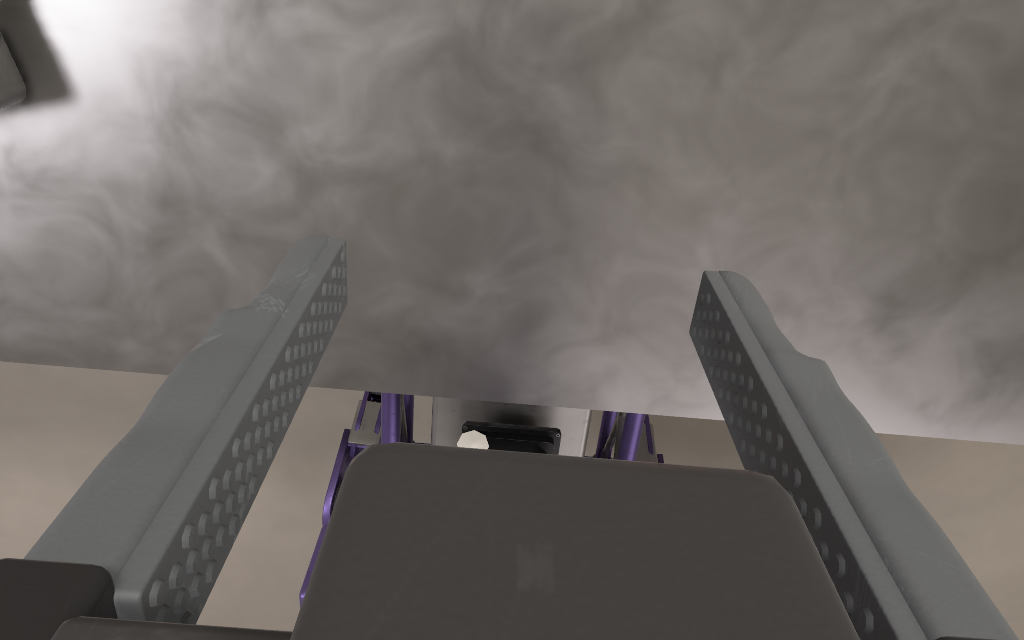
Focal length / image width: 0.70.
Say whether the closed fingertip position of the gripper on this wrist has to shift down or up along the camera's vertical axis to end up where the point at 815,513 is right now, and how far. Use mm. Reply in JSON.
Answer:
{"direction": "down", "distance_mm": 34}

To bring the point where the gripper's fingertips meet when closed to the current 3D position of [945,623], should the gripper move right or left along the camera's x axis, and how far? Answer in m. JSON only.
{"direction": "right", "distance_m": 0.046}

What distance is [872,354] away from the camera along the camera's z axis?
486mm

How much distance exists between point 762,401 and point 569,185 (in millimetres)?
324

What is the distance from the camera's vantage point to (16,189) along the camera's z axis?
0.439 meters

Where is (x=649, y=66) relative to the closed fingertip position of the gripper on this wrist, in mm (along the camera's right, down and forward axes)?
(74, -133, 232)

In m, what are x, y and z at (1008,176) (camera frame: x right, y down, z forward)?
(0.293, -0.085, 0.427)

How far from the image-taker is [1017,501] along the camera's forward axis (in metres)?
1.652

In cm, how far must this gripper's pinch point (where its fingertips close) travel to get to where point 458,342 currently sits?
32.0

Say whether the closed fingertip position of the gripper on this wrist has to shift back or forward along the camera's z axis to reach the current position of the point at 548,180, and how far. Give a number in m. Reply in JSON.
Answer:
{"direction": "forward", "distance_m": 0.264}

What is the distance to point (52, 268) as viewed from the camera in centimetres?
46.4

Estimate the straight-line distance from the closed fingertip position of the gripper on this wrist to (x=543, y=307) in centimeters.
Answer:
30.4

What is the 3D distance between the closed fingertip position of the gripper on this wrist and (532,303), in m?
0.303

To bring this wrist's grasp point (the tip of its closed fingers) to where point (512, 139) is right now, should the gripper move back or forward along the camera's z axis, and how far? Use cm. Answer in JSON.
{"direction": "forward", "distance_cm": 25.2}

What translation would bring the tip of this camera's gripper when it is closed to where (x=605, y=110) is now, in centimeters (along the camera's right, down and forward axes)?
(5.1, -11.2, 24.4)

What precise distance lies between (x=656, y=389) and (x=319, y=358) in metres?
0.383

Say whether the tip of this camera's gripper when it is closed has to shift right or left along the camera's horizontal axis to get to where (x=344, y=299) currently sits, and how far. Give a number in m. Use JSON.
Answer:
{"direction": "left", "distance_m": 0.041}

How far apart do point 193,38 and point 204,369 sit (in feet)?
1.156

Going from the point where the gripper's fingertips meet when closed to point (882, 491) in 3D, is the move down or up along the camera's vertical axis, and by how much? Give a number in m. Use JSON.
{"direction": "down", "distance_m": 0.032}

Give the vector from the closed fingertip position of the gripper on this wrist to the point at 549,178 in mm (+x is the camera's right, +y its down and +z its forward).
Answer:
(20, -77, 263)
